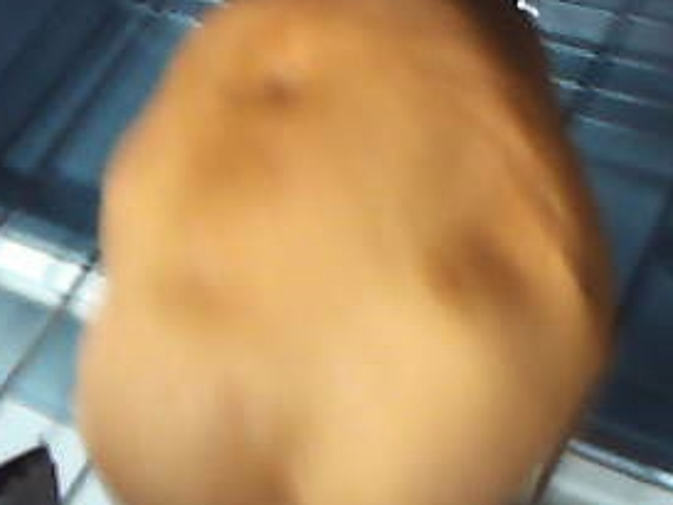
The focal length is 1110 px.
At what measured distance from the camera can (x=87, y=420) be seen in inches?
5.55

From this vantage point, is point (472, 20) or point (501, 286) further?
point (472, 20)

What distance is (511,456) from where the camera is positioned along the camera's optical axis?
0.125m

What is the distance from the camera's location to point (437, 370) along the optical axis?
0.120m

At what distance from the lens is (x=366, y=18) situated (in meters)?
0.145

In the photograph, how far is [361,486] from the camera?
123 mm

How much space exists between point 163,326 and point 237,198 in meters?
0.017

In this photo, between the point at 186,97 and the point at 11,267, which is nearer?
the point at 186,97

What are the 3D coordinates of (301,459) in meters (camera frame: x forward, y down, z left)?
(0.124, 0.023, 0.004)

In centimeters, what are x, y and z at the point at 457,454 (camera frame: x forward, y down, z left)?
(12.2, 2.2, -1.3)

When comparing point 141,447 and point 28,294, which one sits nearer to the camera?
point 141,447

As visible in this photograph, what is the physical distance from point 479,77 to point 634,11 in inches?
6.37

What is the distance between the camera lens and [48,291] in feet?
0.869

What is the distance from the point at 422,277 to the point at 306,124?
0.026 meters

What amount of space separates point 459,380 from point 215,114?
1.92 inches

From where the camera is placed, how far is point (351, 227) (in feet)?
0.419

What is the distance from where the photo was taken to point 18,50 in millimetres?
304

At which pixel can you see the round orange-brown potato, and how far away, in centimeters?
(346, 294), 12.5 centimeters
